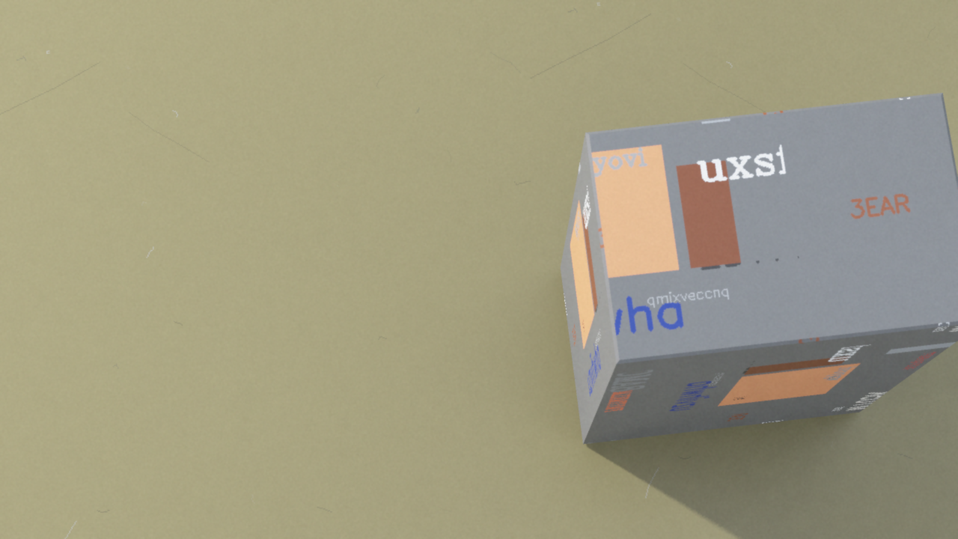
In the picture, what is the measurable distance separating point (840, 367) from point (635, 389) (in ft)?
0.185

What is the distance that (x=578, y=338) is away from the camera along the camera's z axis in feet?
1.867

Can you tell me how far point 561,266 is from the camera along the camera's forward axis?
1.999 ft

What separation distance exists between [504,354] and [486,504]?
5.0 cm

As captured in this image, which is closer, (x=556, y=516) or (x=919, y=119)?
(x=919, y=119)

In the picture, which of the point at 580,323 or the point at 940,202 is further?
the point at 580,323

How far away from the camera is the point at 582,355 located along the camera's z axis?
1.842ft

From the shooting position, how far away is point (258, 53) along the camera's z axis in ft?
2.081

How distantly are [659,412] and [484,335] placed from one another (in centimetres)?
8.5

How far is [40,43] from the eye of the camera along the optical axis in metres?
0.635

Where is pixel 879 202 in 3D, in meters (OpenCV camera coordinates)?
(0.100, -0.017, 0.462)

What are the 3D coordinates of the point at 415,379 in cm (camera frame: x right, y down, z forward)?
(-2.1, 3.6, 60.9)

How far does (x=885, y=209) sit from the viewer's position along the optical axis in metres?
0.461

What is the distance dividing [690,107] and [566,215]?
5.7 cm

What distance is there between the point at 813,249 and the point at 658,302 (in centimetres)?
4.1

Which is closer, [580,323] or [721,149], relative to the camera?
[721,149]

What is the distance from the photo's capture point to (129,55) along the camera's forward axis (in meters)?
0.634

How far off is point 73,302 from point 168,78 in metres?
0.083

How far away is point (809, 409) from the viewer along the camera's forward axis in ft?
1.912

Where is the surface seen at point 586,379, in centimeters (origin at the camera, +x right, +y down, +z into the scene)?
(3.2, 3.3, 55.7)

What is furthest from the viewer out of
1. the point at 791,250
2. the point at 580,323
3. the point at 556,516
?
the point at 556,516

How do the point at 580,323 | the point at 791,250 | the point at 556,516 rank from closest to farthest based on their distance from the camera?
the point at 791,250, the point at 580,323, the point at 556,516

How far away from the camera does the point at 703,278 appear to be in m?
0.457
